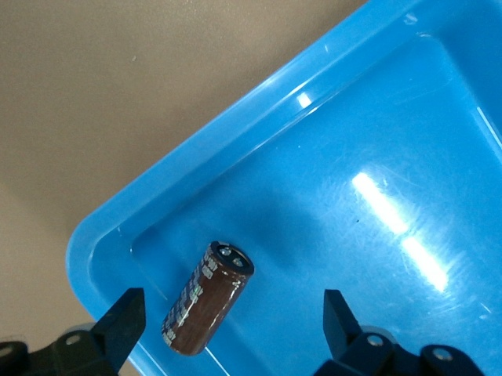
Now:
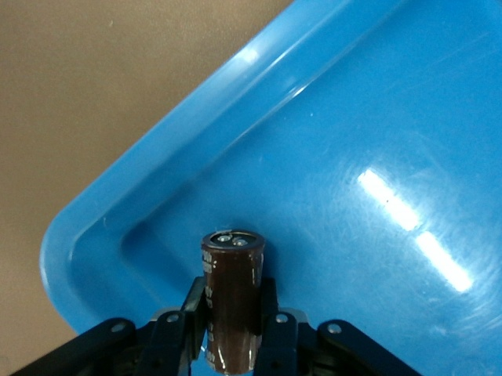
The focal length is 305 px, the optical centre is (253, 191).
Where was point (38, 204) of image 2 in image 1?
[60, 205]
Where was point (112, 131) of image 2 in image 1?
[127, 146]
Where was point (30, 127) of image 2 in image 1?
[56, 139]
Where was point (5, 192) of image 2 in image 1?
[31, 193]
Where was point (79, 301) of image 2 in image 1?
[96, 291]
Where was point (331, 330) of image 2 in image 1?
on the gripper
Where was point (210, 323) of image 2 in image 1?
moved
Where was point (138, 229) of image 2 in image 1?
[146, 231]
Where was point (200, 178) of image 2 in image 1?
[201, 192]
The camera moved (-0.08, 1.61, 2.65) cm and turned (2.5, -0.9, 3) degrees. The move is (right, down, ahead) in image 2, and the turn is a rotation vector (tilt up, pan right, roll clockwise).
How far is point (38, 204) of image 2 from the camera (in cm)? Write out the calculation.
Match in image 1: (60, 205)
Lens distortion: small
With the camera's turn undone = (60, 205) rotated by (-2.5, 0.9, -3) degrees = (67, 228)
Disparity in x = 67 - 38 = 29 px
Pixels from centre = 67 - 253 = -186 px
Depth = (focal length · move right - pixels from centre · move ahead) / disparity = (305 · (-0.08) - (-186) · 2.65) / 29 = (-24.4 - (-492.9)) / 29 = 468.5 / 29 = 16.2 cm
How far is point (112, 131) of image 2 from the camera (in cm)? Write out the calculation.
Match in image 1: (127, 146)
Lens distortion: small
With the camera's turn undone = (127, 146) rotated by (-2.5, 0.9, -3) degrees = (131, 166)
Disparity in y = 166 - 131 = 35 px
Pixels from centre = 166 - 191 = -25 px
Depth = (focal length · move down - pixels from centre · move ahead) / disparity = (305 · 1.61 - (-25) · 2.65) / 35 = (491.05 - (-66.25)) / 35 = 557.3 / 35 = 15.9 cm
